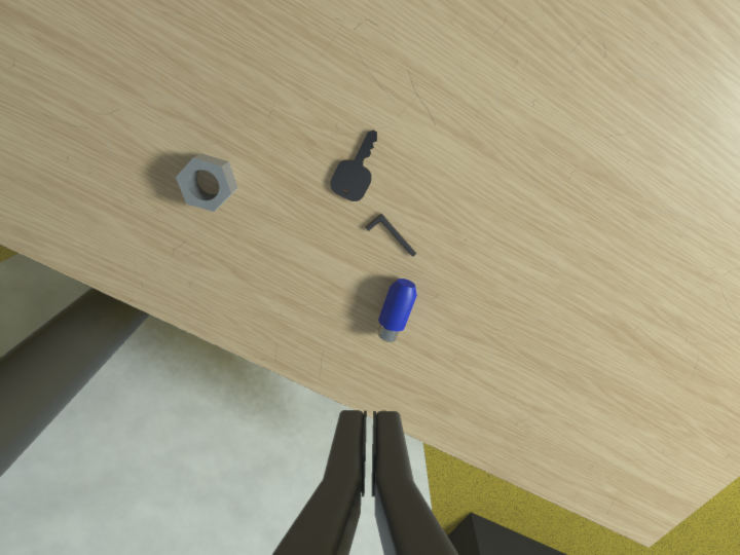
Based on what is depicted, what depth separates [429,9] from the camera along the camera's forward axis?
0.901 feet

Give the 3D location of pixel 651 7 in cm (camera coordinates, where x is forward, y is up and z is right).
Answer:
(27.3, 16.2, 16.8)

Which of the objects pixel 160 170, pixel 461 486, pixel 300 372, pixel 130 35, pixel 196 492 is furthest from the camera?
pixel 461 486

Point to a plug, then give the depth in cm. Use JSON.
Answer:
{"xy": [397, 309], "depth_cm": 33.5}

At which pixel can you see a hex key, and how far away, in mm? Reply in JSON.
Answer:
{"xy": [392, 231], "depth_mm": 328}

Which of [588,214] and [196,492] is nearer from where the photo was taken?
[588,214]

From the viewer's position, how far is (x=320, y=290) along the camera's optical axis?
352mm

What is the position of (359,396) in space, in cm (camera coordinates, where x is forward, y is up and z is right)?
(39.4, -10.2, -0.9)

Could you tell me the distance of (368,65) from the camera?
28.7 cm

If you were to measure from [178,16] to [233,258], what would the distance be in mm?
159

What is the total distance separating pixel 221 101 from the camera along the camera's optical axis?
0.297m

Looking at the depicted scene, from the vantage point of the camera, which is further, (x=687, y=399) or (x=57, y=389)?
(x=57, y=389)

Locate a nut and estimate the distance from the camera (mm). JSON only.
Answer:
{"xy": [193, 186], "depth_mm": 311}

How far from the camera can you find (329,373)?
384 millimetres

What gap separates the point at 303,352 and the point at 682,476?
0.375m

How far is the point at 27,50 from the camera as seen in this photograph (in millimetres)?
285

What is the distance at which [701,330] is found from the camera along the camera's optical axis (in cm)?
36.4

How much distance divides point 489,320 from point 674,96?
194 millimetres

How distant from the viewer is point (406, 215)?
1.073 feet

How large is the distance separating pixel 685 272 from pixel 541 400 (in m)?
0.150
